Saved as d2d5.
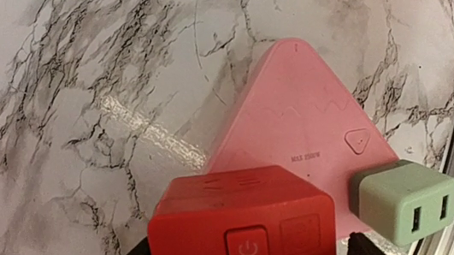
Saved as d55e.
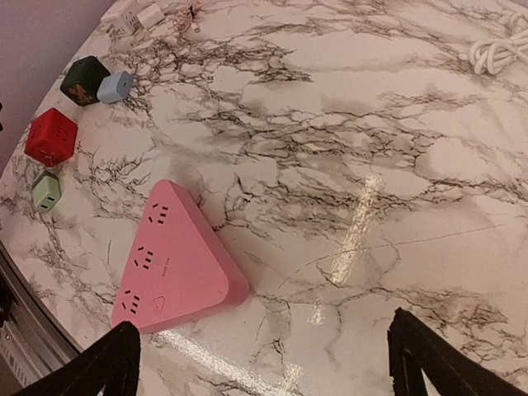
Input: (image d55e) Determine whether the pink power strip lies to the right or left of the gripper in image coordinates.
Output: left
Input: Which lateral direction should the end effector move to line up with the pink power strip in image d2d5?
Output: right
